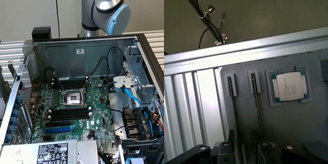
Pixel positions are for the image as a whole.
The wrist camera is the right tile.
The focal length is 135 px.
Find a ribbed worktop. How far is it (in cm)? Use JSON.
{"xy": [164, 113], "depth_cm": 24.8}
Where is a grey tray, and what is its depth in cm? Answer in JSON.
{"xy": [287, 130], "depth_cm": 21.9}
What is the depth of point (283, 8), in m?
1.056
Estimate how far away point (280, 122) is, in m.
0.219
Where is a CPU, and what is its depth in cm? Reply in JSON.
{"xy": [289, 87], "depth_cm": 20.4}
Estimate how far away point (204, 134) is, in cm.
24.6
